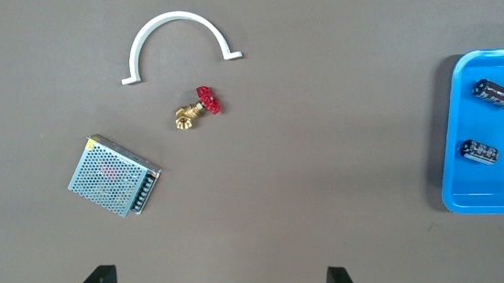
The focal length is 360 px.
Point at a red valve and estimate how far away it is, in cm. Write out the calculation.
Pixel: (211, 103)
Edge pixels: (199, 87), (218, 112)
Apparent size = sqrt((218 - 199)**2 + (112 - 87)**2) = 31 px
Real size ~ 4.9 cm
Depth = focal length * real size / apparent size = 360 * 4.9 / 31 = 56.9 cm
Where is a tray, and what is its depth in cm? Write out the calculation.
Pixel: (476, 189)
Edge pixels: (487, 50), (487, 212)
Apparent size = 212 - 50 = 162 px
Real size ~ 26.3 cm
Depth = focal length * real size / apparent size = 360 * 26.3 / 162 = 58.4 cm
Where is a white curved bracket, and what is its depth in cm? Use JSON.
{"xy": [156, 22], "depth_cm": 56.2}
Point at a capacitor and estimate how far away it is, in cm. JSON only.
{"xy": [474, 150], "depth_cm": 56.4}
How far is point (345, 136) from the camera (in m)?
0.60
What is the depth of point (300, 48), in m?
0.58
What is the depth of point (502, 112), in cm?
58.1
